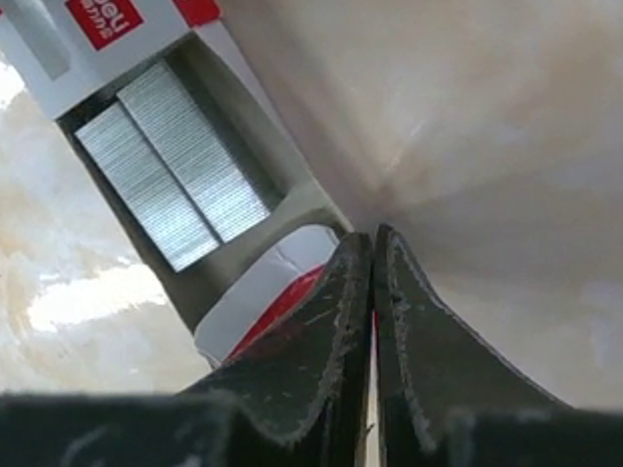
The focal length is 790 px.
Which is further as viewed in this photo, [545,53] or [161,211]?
[161,211]

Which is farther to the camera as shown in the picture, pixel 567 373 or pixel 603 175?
pixel 567 373

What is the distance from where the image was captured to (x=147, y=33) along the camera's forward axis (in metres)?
0.14

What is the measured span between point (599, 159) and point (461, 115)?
0.081 ft

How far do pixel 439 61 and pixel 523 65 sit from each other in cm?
1.5

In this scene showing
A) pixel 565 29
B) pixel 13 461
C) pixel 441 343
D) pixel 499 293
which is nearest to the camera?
pixel 13 461

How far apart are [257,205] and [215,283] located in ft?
0.07

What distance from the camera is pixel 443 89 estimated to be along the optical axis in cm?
13.3

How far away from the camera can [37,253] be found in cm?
19.6

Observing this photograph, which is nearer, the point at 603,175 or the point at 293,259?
the point at 603,175

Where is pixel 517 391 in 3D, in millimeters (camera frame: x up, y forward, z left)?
(-16, 78, -21)

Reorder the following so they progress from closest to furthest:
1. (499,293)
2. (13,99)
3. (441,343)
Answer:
(441,343)
(499,293)
(13,99)

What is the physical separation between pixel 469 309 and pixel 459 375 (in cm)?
7.0

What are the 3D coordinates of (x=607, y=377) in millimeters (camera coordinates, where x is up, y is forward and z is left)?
(-27, 145, -55)

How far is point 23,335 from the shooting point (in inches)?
8.33

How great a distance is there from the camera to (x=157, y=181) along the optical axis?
15.3cm

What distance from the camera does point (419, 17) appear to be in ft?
0.42

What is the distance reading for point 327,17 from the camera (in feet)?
0.45

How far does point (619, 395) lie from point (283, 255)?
2.69 inches

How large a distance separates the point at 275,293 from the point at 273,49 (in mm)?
46

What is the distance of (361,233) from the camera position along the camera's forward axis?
14.9 cm

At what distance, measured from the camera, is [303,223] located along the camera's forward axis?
0.501ft

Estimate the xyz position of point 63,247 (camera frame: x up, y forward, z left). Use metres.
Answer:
(-0.003, 0.191, 0.057)
